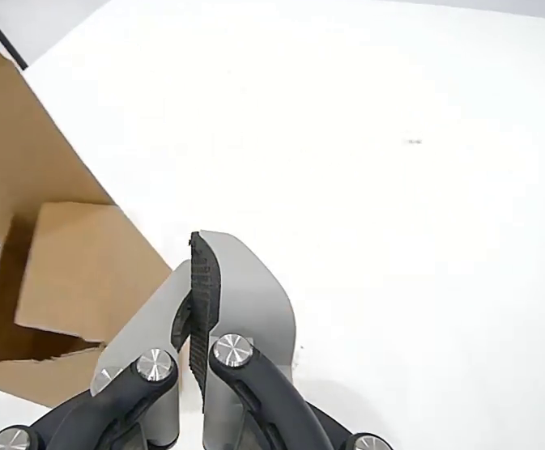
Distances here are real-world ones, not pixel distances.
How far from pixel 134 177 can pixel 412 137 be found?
217mm

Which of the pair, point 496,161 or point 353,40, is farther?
point 353,40

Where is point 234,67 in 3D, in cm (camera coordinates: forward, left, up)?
(37.6, 4.1, 14.6)

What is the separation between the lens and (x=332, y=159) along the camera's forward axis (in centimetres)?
27.9

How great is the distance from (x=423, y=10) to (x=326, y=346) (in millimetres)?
291

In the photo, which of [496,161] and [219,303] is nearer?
[219,303]

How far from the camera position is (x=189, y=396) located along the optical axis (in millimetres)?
200

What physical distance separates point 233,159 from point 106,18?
40.4 centimetres

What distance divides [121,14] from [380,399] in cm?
57.7

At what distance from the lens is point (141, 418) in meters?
0.07

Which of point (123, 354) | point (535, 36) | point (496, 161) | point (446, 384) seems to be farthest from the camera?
point (535, 36)

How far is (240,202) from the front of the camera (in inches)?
10.88

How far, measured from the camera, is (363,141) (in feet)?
0.92

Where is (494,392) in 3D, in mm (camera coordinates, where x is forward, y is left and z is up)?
(176, -94, -73)

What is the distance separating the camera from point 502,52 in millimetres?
296

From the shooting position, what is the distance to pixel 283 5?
414 mm

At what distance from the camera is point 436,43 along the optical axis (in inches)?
12.51

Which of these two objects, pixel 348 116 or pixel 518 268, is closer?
pixel 518 268

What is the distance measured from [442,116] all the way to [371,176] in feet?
0.21

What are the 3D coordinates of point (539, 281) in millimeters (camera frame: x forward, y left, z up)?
(200, -125, -28)

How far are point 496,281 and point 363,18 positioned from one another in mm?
262

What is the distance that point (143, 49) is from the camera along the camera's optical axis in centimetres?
45.1

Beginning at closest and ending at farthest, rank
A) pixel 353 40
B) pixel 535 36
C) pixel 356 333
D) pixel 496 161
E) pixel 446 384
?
1. pixel 446 384
2. pixel 356 333
3. pixel 496 161
4. pixel 535 36
5. pixel 353 40
